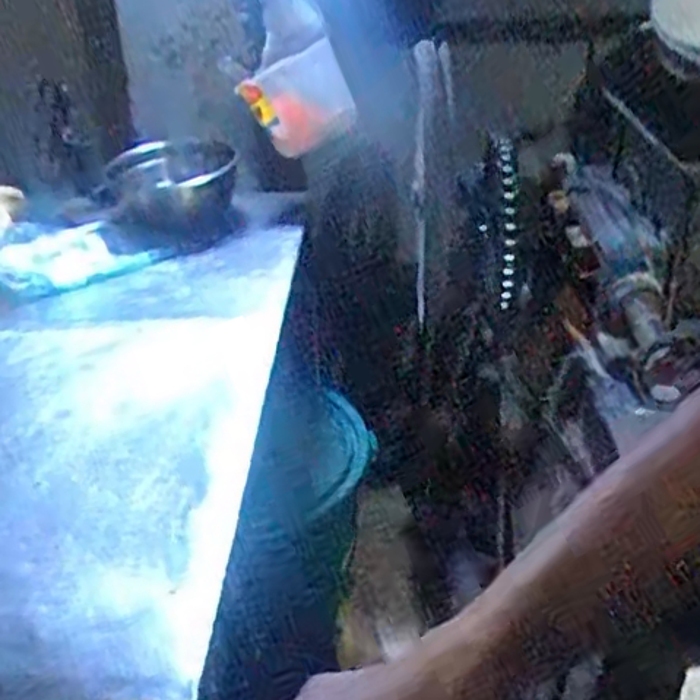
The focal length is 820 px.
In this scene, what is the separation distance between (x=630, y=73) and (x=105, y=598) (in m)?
0.957

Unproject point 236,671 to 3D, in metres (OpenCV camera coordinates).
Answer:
(-0.167, 0.470, 1.189)

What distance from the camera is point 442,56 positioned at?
1.155 m

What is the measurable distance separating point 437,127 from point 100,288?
523 millimetres

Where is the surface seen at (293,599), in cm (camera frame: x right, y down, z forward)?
(-8.6, 37.4, 122.1)

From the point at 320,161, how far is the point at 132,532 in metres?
0.824

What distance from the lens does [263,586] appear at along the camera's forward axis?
118.6cm

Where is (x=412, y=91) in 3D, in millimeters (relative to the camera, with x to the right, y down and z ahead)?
(99, -410, 1323)

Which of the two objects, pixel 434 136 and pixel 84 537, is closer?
pixel 84 537

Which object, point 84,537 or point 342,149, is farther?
point 342,149

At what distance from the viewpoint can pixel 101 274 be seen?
1.162 meters

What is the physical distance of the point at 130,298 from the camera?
3.599ft

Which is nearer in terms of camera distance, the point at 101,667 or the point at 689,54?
the point at 101,667

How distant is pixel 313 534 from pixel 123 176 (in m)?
0.626

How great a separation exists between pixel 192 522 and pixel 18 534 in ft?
0.478

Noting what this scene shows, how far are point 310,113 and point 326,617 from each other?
2.535ft

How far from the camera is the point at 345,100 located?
129.3cm

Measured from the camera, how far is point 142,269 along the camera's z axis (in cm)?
118.4

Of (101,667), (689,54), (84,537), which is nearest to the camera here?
(101,667)

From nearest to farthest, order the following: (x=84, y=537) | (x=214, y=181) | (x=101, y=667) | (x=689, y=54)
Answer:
(x=101, y=667)
(x=84, y=537)
(x=689, y=54)
(x=214, y=181)

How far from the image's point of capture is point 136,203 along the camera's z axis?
4.387 ft

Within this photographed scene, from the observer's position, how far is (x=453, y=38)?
1143 millimetres

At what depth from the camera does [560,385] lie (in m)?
0.955
